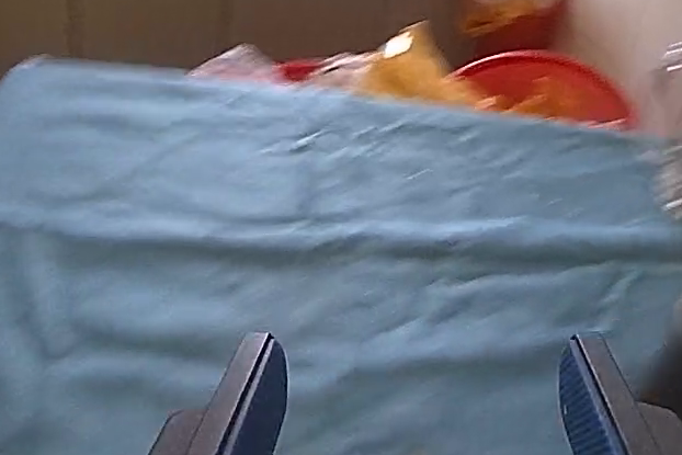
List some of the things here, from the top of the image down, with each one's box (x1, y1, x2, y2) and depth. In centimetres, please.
- yellow plastic bag: [356, 22, 493, 110]; 89.3 cm
- red bucket: [456, 50, 637, 128]; 101.4 cm

